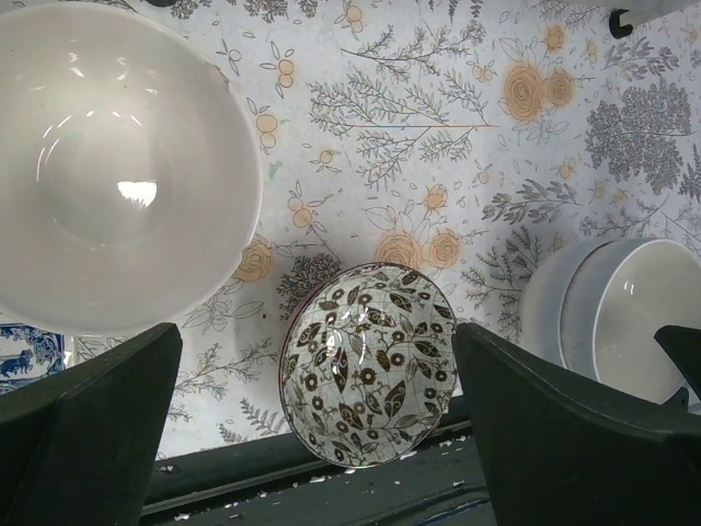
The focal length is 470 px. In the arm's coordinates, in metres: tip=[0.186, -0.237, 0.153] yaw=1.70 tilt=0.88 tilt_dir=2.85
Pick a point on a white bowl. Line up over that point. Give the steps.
White bowl: at (80, 148)
Spot straight below the gripper: (215, 278)
Gap right in the image ~ -0.068 m
Gap up in the image ~ 0.065 m
Image right, in the arm's axes = (cos(yaw), sin(yaw)) = (cos(1.70), sin(1.70)) = (-0.129, 0.992)
Image up, in the arm's axes = (-sin(yaw), cos(yaw)) = (-0.992, -0.129)
Move = gap right * image right + gap up * image up = -0.068 * (-0.129, 0.992) + 0.065 * (-0.992, -0.129) = (-0.056, -0.076) m
Target = tip + move = (0.186, -0.237) + (-0.056, -0.076) = (0.130, -0.313) m
Length of the move = sqrt((-0.056)**2 + (-0.076)**2) = 0.094 m
Lined up to begin with (within 0.02 m)? 0.094 >= 0.02, so no
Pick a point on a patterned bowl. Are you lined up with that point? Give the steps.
Patterned bowl: at (367, 369)
Spot straight below the gripper: (215, 278)
Gap right in the image ~ 0.096 m
Gap up in the image ~ -0.065 m
Image right, in the arm's axes = (cos(yaw), sin(yaw)) = (cos(1.70), sin(1.70)) = (-0.129, 0.992)
Image up, in the arm's axes = (-sin(yaw), cos(yaw)) = (-0.992, -0.129)
Move = gap right * image right + gap up * image up = 0.096 * (-0.129, 0.992) + (-0.065) * (-0.992, -0.129) = (0.052, 0.104) m
Target = tip + move = (0.186, -0.237) + (0.052, 0.104) = (0.238, -0.133) m
Length of the move = sqrt(0.052**2 + 0.104**2) = 0.116 m
Lined up (within 0.02 m)? 0.116 >= 0.02, so no
